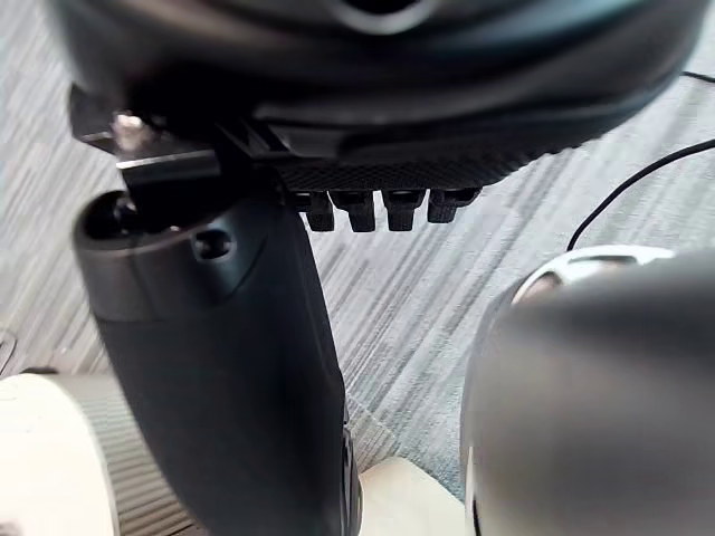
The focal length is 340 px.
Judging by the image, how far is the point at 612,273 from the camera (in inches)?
3.24

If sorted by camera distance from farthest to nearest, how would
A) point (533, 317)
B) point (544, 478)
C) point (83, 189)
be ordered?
point (83, 189) → point (533, 317) → point (544, 478)

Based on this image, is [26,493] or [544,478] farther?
[26,493]

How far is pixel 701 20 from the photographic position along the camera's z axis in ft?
0.277

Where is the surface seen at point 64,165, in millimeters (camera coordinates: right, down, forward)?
(-1079, -389, 1199)

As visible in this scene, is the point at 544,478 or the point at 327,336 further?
the point at 327,336

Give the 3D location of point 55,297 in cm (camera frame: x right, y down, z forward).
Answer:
(-105.3, 8.0, 114.0)

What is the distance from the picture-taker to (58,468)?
49.0 centimetres

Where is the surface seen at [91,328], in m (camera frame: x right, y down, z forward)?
(-0.847, 0.170, 1.041)

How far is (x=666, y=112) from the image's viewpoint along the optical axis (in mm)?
546

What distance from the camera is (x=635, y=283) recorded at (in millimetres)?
74

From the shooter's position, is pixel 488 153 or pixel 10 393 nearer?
pixel 488 153

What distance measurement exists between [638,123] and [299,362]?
0.733 meters

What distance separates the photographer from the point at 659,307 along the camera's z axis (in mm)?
62

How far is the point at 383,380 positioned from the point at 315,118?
0.632 metres

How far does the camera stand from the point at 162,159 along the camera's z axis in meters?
0.050

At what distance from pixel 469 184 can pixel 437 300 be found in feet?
1.859

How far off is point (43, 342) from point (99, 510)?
0.971 meters

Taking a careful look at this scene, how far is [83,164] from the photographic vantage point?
3.802 feet

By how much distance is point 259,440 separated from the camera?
0.062 m

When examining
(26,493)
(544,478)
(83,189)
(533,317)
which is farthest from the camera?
(83,189)

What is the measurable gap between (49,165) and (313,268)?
5.536 ft

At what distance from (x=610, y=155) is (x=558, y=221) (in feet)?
0.454
